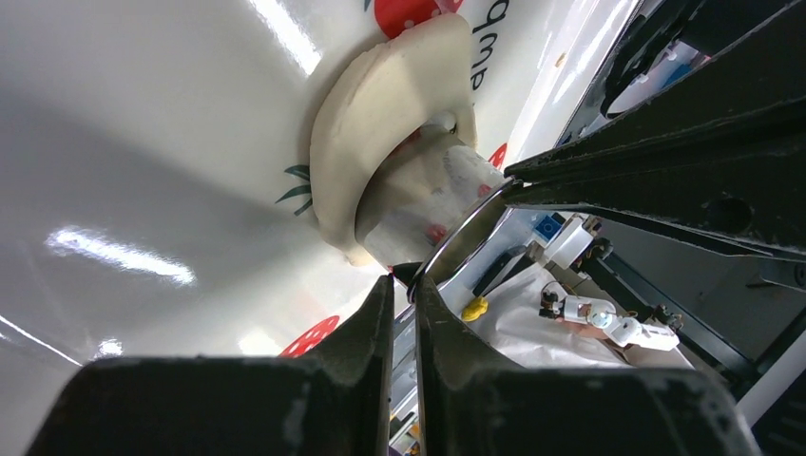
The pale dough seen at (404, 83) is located 0.071 m from the end effector's fingertips.
